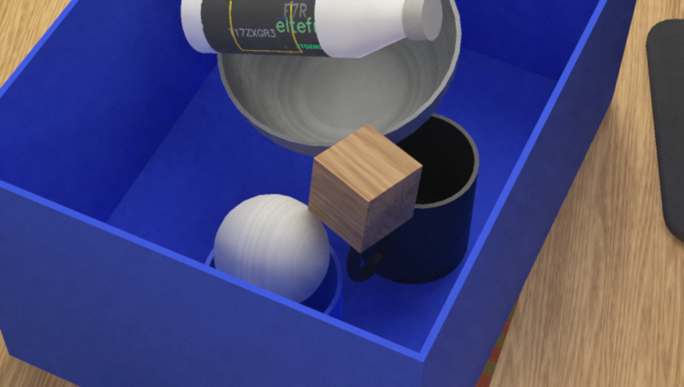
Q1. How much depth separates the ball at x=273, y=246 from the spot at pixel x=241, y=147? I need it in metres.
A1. 0.240

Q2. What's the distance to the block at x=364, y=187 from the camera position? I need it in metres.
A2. 0.855

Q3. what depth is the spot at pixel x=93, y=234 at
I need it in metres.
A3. 0.816

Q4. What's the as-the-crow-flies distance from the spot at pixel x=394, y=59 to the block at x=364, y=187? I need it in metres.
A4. 0.193

